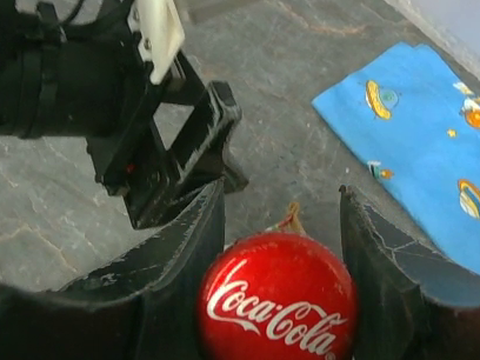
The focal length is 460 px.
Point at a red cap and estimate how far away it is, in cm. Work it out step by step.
Position in the image: (275, 304)
Opposite edges: (197, 318), (357, 318)
Apparent span = 357 − 197 = 160 px
Real span ≈ 3.2 cm
Depth = focal length × real span ÷ apparent span = 460 × 3.2 ÷ 160 = 9.2 cm
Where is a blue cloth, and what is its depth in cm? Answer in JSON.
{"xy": [438, 146], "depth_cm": 55.1}
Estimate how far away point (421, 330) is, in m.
0.061
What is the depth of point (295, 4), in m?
0.628
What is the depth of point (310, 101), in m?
0.572
